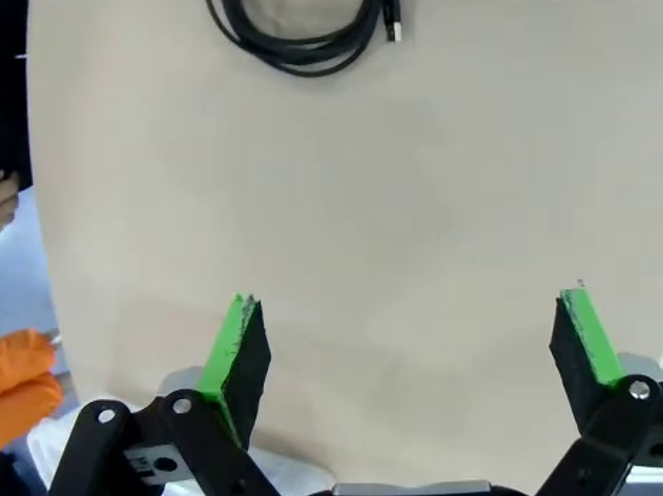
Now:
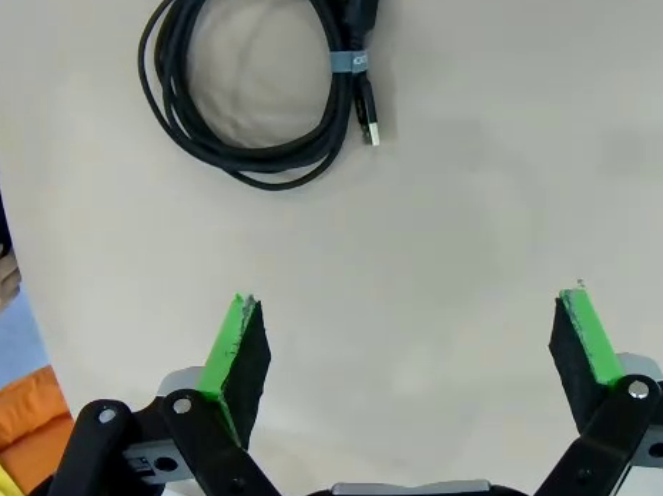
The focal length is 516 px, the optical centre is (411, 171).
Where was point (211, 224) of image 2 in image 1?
[242, 114]
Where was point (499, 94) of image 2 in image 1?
[500, 8]
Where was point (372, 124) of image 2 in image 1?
[397, 23]
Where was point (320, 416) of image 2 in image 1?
[317, 309]
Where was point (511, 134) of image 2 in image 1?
[507, 40]
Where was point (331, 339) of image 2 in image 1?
[338, 224]
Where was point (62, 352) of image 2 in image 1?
[63, 260]
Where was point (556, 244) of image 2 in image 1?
[541, 135]
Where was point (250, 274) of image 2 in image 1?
[271, 160]
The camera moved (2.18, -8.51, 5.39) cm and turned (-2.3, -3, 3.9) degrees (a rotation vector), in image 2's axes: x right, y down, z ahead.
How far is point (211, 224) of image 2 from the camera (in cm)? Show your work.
In image 1: (242, 114)
Lens distortion: too large to triangulate
Depth ≈ 32.3 cm
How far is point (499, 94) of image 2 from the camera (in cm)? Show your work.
In image 1: (500, 8)
Lens distortion: too large to triangulate
Depth ≈ 26.4 cm
